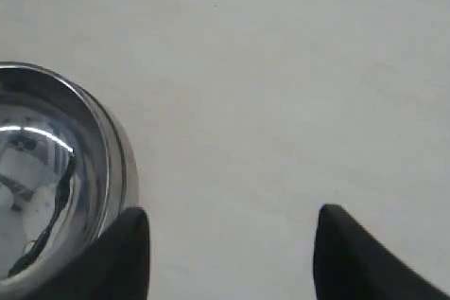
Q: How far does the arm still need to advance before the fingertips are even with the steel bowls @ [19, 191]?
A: Roughly 137 millimeters ahead of the tips.
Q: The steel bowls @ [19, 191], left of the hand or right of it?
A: Easy: left.
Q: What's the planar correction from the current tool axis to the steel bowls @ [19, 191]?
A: The gripper should go 121 millimeters left and 64 millimeters down.
